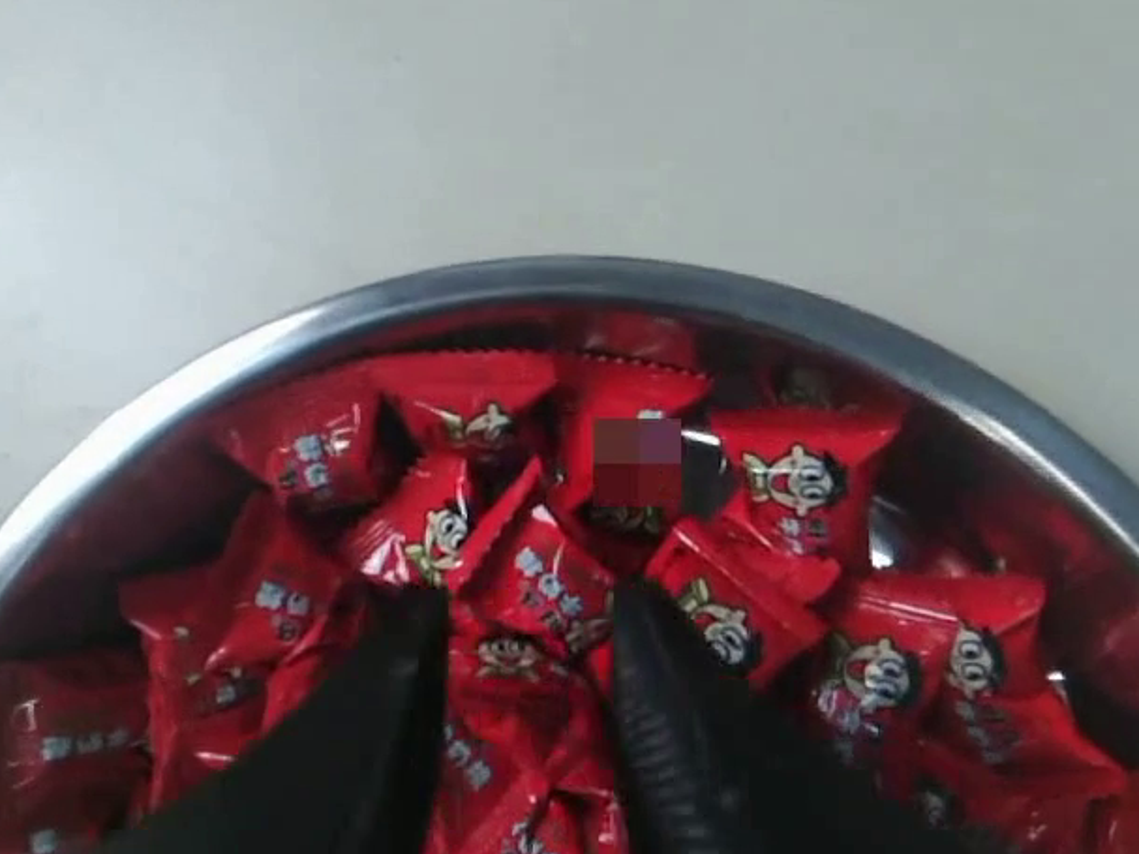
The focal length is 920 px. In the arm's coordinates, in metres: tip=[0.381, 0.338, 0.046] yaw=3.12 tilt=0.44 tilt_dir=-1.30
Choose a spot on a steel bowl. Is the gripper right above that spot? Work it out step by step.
Steel bowl: at (139, 500)
Going straight down, the gripper lands at: (554, 605)
Error right in the picture ~ -0.070 m
Error up in the picture ~ 0.016 m
Picture right, in the arm's axes = (cos(yaw), sin(yaw)) = (cos(3.12), sin(3.12)) = (-1.000, 0.022)
Picture up, in the arm's axes = (-sin(yaw), cos(yaw)) = (-0.022, -1.000)
Move = error right * picture right + error up * picture up = -0.070 * (-1.000, 0.022) + 0.016 * (-0.022, -1.000) = (0.070, -0.018) m
Target = tip + move = (0.381, 0.338) + (0.070, -0.018) = (0.451, 0.320) m
Length of the move = sqrt(0.070**2 + (-0.018)**2) = 0.072 m
Lined up (within 0.02 m)? 0.072 >= 0.02, so no
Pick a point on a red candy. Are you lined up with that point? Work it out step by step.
Red candy: at (807, 462)
Going straight down, the gripper lands at: (554, 605)
Error right in the picture ~ 0.041 m
Error up in the picture ~ 0.025 m
Picture right, in the arm's axes = (cos(yaw), sin(yaw)) = (cos(3.12), sin(3.12)) = (-1.000, 0.022)
Picture up, in the arm's axes = (-sin(yaw), cos(yaw)) = (-0.022, -1.000)
Move = error right * picture right + error up * picture up = 0.041 * (-1.000, 0.022) + 0.025 * (-0.022, -1.000) = (-0.042, -0.024) m
Target = tip + move = (0.381, 0.338) + (-0.042, -0.024) = (0.339, 0.314) m
Length of the move = sqrt((-0.042)**2 + (-0.024)**2) = 0.048 m
Lined up (within 0.02 m)? 0.048 >= 0.02, so no
